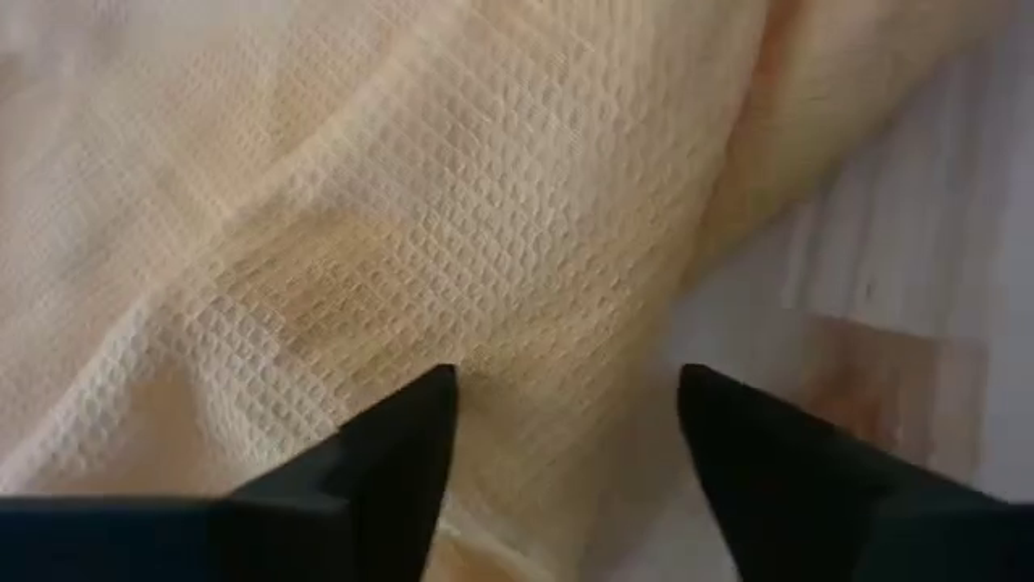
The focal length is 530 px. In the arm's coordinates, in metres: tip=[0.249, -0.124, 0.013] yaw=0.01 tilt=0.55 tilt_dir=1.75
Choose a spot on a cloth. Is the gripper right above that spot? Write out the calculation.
Cloth: at (425, 199)
Going straight down, the gripper lands at: (570, 388)
Error right in the image ≈ -0.037 m
Error up in the image ≈ 0.047 m
Image right, in the arm's axes = (cos(yaw), sin(yaw)) = (cos(0.01), sin(0.01)) = (1.000, 0.010)
Image up, in the arm's axes = (-sin(yaw), cos(yaw)) = (-0.010, 1.000)
Move = error right * image right + error up * image up = -0.037 * (1.000, 0.010) + 0.047 * (-0.010, 1.000) = (-0.037, 0.047) m
Goal = tip + move = (0.249, -0.124) + (-0.037, 0.047) = (0.212, -0.077) m
Distance to move = sqrt((-0.037)^2 + 0.047^2) = 0.060 m
Lined up (within 0.02 m)? 0.060 >= 0.02, so no
